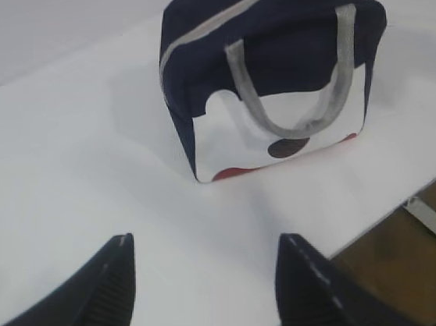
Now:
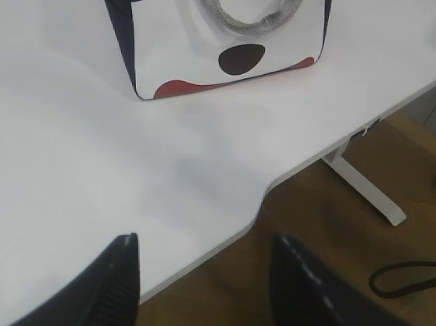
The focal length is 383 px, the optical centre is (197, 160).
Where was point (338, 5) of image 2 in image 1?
[378, 67]
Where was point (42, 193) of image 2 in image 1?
hidden
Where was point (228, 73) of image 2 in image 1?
[277, 157]
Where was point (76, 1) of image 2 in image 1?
[135, 82]
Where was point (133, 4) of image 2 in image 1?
[194, 119]
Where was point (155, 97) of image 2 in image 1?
[212, 181]
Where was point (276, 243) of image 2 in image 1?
on the gripper
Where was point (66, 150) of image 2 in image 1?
[141, 237]
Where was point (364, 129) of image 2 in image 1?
[409, 203]
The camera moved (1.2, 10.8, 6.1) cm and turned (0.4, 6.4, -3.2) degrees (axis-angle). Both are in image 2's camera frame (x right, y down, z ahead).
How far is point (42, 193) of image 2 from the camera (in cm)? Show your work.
Same point in image 1: hidden, so can't triangulate
Depth ≈ 38.9 cm
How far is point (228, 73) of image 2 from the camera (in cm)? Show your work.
Same point in image 1: (277, 157)
Lens distortion: small
Corrected for the turn = (277, 157) rotated by (-0.4, -6.4, 3.2) degrees = (233, 163)
Disparity in y = 163 - 73 = 90 px
Pixels from centre = 163 - 160 = 3 px
Depth = (focal length · move down - pixels from centre · move ahead) / disparity = (383 · 10.8 - 3 · 6.1) / 90 = (4136.4 - 18.3) / 90 = 4118.1 / 90 = 45.8 cm
